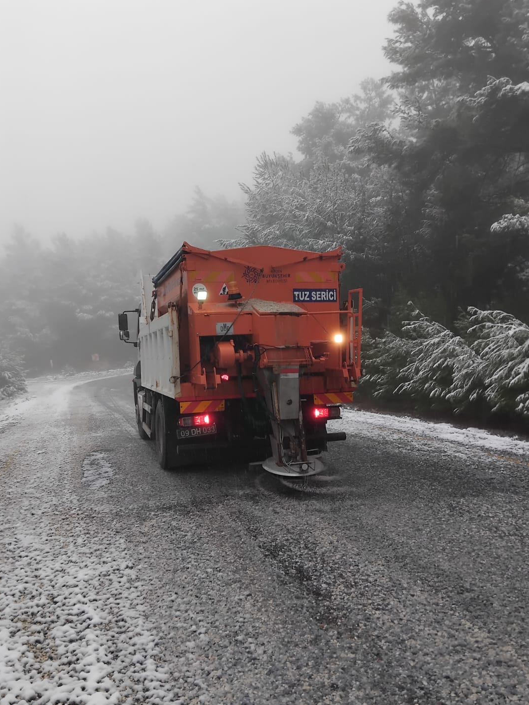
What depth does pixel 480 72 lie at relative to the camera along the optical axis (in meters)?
16.4

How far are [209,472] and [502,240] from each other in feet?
36.4

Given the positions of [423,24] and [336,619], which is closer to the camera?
[336,619]

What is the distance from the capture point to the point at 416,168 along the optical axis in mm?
16249

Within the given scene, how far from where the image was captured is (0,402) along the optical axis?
75.2ft

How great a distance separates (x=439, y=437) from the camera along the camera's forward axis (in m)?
8.23

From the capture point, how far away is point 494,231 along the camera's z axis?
43.6ft

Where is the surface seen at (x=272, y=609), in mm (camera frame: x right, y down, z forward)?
(50, 1639, 3124)

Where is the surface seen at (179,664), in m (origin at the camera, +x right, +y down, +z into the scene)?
(-0.46, 1.67, 2.61)

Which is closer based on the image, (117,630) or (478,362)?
(117,630)

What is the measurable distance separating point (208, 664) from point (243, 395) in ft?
11.6

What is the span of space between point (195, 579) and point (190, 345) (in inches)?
117

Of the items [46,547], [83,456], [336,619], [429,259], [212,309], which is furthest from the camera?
[429,259]

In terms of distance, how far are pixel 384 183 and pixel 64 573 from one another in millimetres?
18076

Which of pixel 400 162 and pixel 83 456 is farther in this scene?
pixel 400 162

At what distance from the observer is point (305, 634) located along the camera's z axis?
2.83 meters

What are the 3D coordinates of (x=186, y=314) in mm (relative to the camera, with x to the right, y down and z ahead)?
(-972, -473, 6158)

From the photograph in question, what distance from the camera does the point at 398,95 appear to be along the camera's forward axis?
1496 inches

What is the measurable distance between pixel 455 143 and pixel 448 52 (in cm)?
420

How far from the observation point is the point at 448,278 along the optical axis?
15.6 metres

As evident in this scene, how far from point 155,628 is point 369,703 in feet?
4.45

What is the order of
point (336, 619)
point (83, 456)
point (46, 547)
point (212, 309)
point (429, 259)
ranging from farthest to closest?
point (429, 259) > point (83, 456) > point (212, 309) > point (46, 547) > point (336, 619)

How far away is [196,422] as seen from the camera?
6156 millimetres
